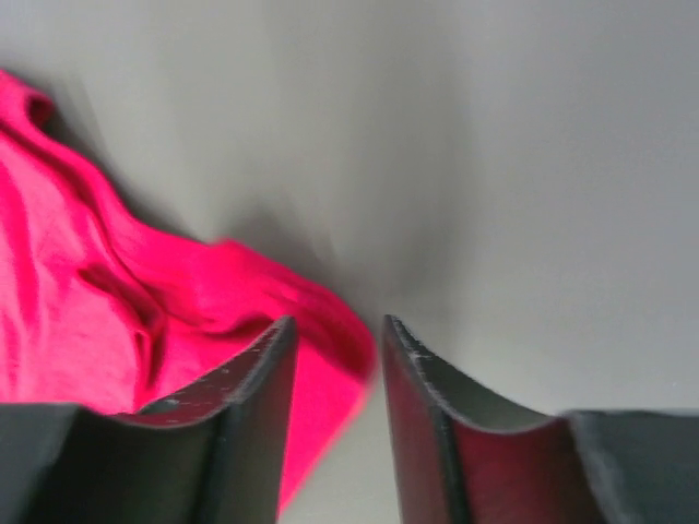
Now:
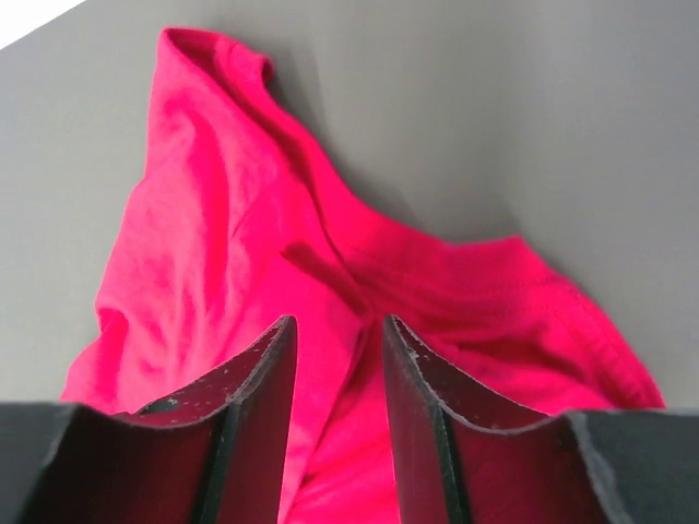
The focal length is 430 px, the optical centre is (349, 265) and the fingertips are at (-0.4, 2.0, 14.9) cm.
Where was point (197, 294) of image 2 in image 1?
[16, 317]
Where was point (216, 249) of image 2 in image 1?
[26, 273]
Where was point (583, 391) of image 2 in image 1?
[319, 358]
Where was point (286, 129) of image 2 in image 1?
[65, 160]
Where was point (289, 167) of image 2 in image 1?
[73, 194]
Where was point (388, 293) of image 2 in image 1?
[175, 298]
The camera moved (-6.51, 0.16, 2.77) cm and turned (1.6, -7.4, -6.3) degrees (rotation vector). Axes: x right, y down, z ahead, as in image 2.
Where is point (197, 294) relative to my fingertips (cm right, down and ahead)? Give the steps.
In image 1: (16, 317)
Lens distortion: small
Without the rotation = (16, 317) rotated by (-1.6, 7.4, 6.3) degrees = (93, 293)
Disparity in x = 93 - 197 = -104 px
Pixels from centre = 93 - 349 = -256 px
Depth = (focal length * move right - pixels from centre * move ahead) / disparity = (430 * (-6.51) - (-256) * 2.77) / (-104) = (-2799.3 - (-709.12)) / (-104) = -2090.18 / (-104) = 20.1 cm
Right of the camera = (x - centre x) * depth / focal length = (197 - 349) * 20.1 / 430 = -7.1 cm
Down from the camera = (y - centre y) * depth / focal length = (294 - 265) * 20.1 / 430 = 1.4 cm
Offset = (right, down, depth) - fingertips = (-7.1, 1.4, 20.1) - (-0.4, 2.0, 14.9) = (-6.7, -0.6, 5.2) cm
Between the fingers? no
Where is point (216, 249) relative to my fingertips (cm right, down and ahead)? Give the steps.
In image 1: (26, 273)
Lens distortion: small
Without the rotation = (26, 273) rotated by (-1.6, 7.4, 6.3) degrees = (106, 254)
Disparity in x = 106 - 216 = -110 px
Pixels from centre = 106 - 349 = -243 px
Depth = (focal length * move right - pixels from centre * move ahead) / disparity = (430 * (-6.51) - (-243) * 2.77) / (-110) = (-2799.3 - (-673.11)) / (-110) = -2126.19 / (-110) = 19.3 cm
Right of the camera = (x - centre x) * depth / focal length = (216 - 349) * 19.3 / 430 = -6.0 cm
Down from the camera = (y - centre y) * depth / focal length = (249 - 265) * 19.3 / 430 = -0.7 cm
Offset = (right, down, depth) - fingertips = (-6.0, -0.7, 19.3) - (-0.4, 2.0, 14.9) = (-5.6, -2.7, 4.4) cm
Between the fingers? no
